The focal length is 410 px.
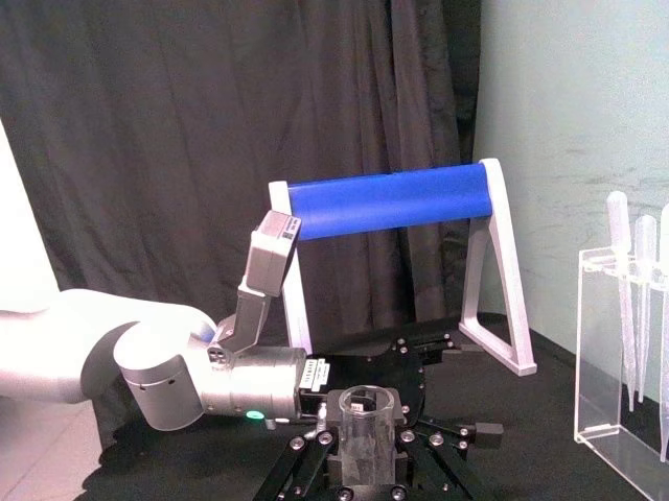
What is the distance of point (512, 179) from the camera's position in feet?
3.67

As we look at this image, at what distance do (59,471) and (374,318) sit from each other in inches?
59.87

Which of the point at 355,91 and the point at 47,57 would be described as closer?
the point at 355,91

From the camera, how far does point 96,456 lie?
169.4 centimetres

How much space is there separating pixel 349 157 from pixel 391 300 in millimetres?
386

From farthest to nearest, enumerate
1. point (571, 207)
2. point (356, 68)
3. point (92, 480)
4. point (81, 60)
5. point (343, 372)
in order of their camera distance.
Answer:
1. point (81, 60)
2. point (356, 68)
3. point (571, 207)
4. point (92, 480)
5. point (343, 372)

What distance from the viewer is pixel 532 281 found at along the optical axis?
3.643ft

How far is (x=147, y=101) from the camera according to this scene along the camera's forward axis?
1120 millimetres

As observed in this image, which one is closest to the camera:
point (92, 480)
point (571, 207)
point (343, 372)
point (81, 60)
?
point (343, 372)

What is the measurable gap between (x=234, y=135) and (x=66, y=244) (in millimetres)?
601

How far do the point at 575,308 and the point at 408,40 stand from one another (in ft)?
2.33

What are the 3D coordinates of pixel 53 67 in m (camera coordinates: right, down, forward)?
(-0.780, -0.521, 1.115)

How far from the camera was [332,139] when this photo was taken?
1097 millimetres

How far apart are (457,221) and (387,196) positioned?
0.40 meters

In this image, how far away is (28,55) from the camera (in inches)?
43.81

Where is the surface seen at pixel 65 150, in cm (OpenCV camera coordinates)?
(-77.3, -30.2, 115.3)

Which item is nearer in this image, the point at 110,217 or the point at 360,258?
the point at 360,258

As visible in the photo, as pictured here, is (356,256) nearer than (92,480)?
No

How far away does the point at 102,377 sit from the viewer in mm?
358

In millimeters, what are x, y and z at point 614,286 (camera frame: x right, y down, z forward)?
(240, 26, 355)

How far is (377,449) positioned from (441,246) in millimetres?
756

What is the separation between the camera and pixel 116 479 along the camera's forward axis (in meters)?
0.42

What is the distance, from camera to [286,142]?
112.7 cm
